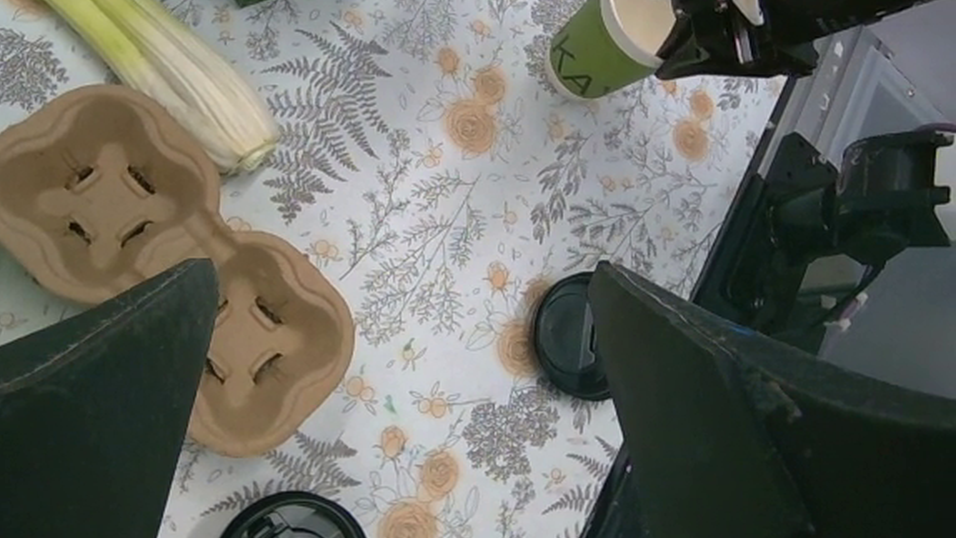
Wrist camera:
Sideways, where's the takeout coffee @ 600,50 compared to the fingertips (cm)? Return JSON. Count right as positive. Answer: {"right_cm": 13.8}
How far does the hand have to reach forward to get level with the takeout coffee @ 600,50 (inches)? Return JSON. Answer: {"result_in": 12.0}
